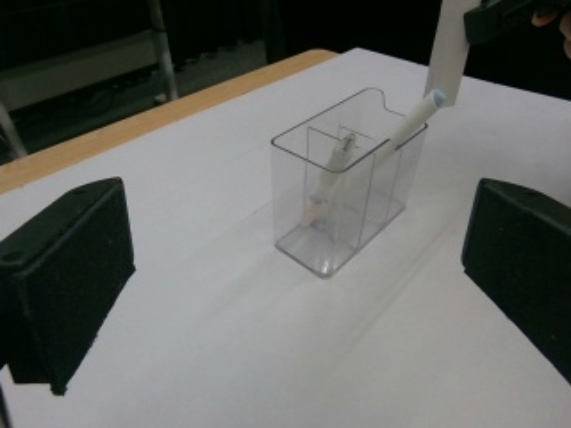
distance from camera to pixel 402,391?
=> 241 millimetres.
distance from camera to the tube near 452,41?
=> 273 millimetres.
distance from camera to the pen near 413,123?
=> 284 millimetres.
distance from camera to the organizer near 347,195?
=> 260 millimetres.
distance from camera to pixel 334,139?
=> 287 millimetres.
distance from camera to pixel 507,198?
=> 87 millimetres.
